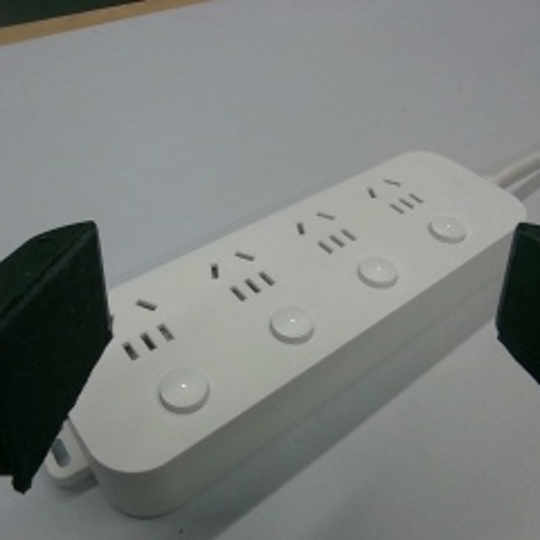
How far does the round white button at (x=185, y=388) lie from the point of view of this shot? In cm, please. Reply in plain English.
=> The range from the camera to the round white button at (x=185, y=388) is 14.5cm.
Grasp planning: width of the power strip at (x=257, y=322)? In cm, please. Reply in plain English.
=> To fit around the power strip at (x=257, y=322), the fingers should spread 7.3cm.
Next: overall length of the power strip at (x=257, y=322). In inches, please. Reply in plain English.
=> The length of the power strip at (x=257, y=322) is about 8.5in.
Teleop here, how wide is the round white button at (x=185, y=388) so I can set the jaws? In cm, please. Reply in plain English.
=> Width-wise, the round white button at (x=185, y=388) comes in at 1.4cm.
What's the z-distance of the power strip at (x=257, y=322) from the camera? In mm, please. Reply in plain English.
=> Looking through the camera, the power strip at (x=257, y=322) is about 165mm away.
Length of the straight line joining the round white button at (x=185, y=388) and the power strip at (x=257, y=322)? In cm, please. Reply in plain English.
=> Going straight from the round white button at (x=185, y=388) to the power strip at (x=257, y=322) covers 3.4cm.
